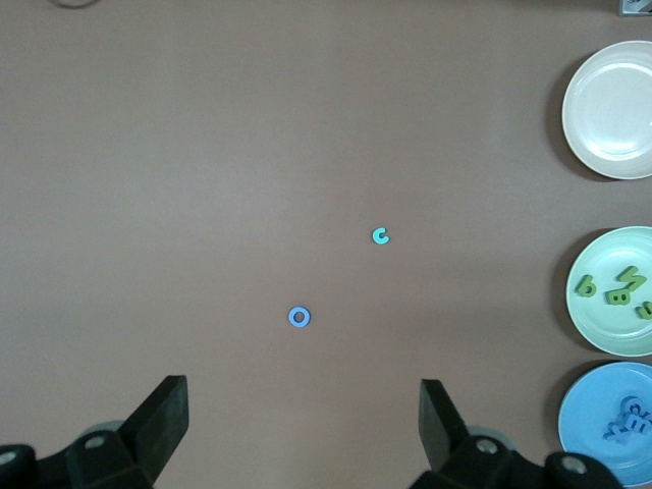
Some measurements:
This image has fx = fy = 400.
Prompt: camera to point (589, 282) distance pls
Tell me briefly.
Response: It's 60.3 centimetres away.

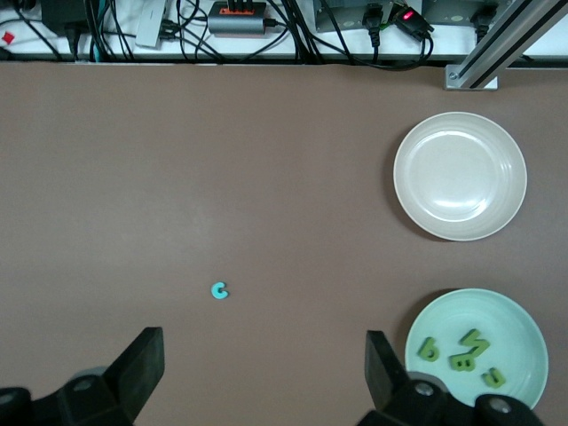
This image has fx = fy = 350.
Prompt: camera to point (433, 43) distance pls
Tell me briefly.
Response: It's 55.9 centimetres away.

